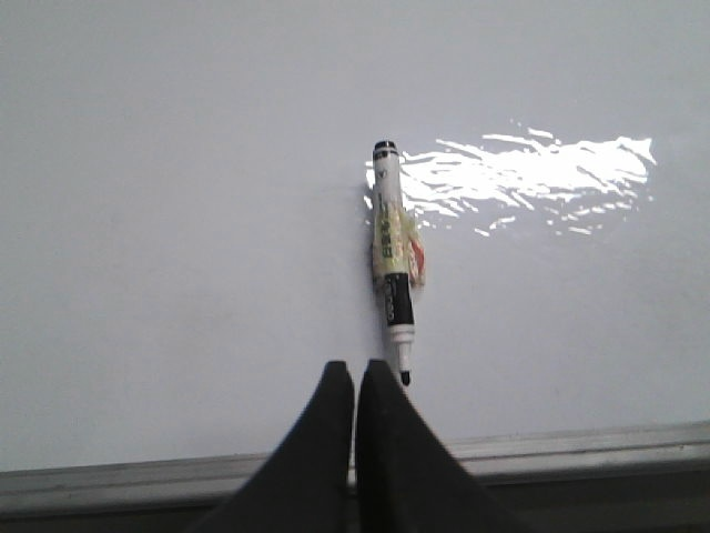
Vertical direction of the whiteboard near <185, 141> from the marker near <391, 247> in the frame: up
In this photo, the way the marker near <391, 247> must go, left or right, to reach the whiteboard near <185, 141> is left.
